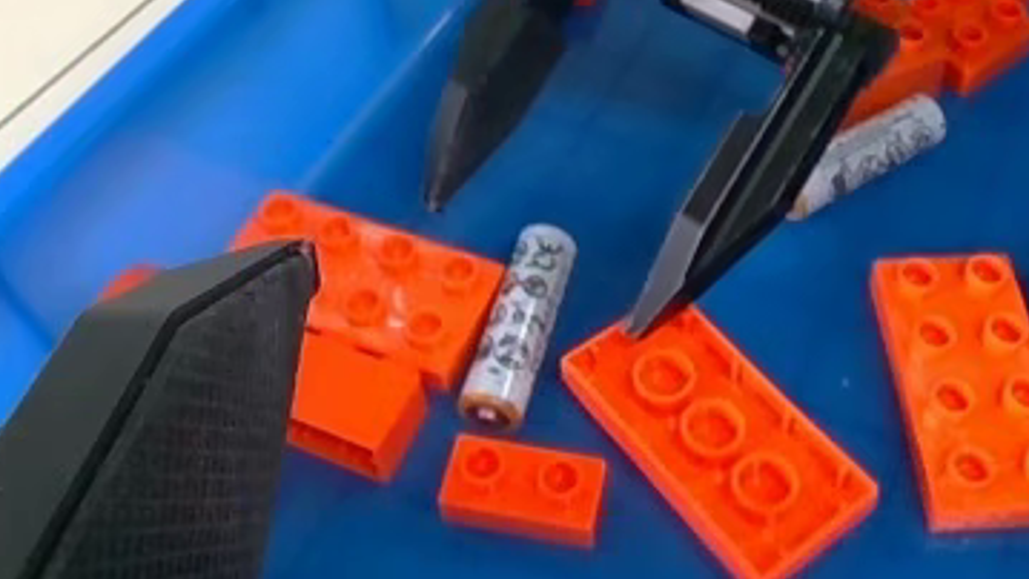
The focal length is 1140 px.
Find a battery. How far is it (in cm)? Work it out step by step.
Pixel: (520, 328)
Edge pixels: (484, 425), (558, 226)
Apparent size = sqrt((558 - 484)**2 + (425 - 226)**2) = 212 px
Physical size ~ 4.6 cm
Distance from the camera = focal length * physical size / apparent size = 1140 * 4.6 / 212 = 24.7 cm
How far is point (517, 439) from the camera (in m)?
0.227
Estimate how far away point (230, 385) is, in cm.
8.1
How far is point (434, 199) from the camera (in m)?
0.256
